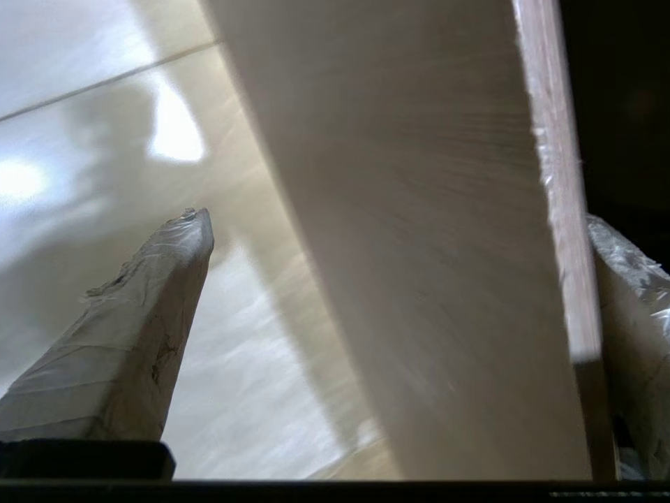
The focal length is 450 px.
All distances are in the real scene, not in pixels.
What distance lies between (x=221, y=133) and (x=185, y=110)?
43 mm

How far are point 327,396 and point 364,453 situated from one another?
0.129m

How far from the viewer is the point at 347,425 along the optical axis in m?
0.673

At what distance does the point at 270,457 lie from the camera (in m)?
0.646

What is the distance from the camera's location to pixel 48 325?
0.511 m

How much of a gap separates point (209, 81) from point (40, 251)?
256mm

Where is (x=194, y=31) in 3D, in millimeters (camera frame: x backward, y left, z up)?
(-475, 146, 229)

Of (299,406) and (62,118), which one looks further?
(299,406)

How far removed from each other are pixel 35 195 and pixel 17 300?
0.117m

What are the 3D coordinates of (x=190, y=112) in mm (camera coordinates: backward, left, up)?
(-495, 157, 151)

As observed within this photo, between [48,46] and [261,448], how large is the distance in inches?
21.37

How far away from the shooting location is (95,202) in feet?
1.614

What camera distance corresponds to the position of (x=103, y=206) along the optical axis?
1.622 feet

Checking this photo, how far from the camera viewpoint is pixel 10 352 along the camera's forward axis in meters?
0.507

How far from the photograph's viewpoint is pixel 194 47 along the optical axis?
478 millimetres

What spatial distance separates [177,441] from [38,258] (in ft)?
0.935

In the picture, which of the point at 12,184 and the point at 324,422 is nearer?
the point at 12,184

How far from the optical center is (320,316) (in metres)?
0.613

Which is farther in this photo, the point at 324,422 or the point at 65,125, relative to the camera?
the point at 324,422

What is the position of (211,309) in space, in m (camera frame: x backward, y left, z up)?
(-0.562, 0.151, -0.071)

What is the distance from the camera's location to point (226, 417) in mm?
608
